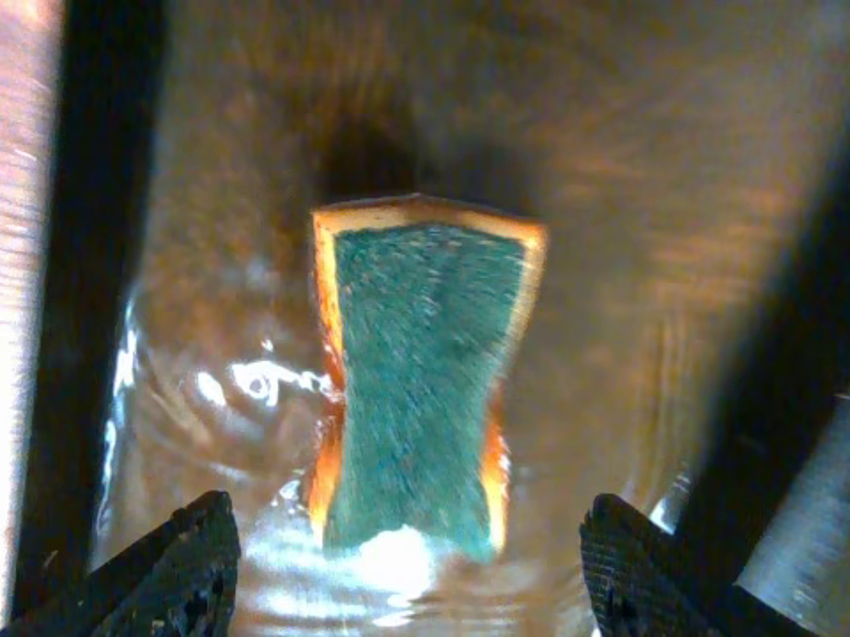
Q1. How far up or down in the gripper frame must the TCP shift to be aligned with the green sponge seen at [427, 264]? (in cm)
A1. up 2.7

Q2. The green sponge: still ahead of the fingertips after they advance 9 centimeters in the direction they face?
A2. No.

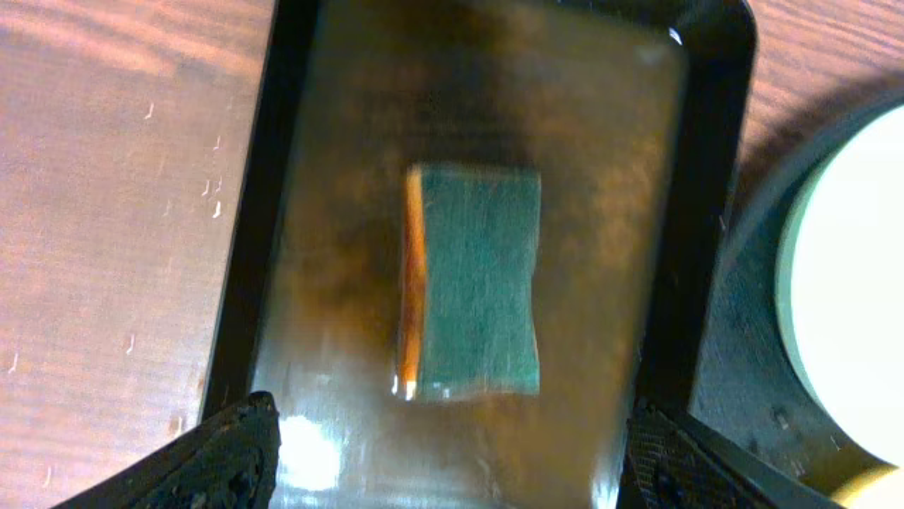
Q3. How far up or down in the gripper frame must the TCP shift to be aligned with the green sponge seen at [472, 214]? (in cm)
A3. up 0.8

Q4. The green sponge: still ahead of the fingertips after they advance 4 centimeters in the direction they face?
A4. Yes.

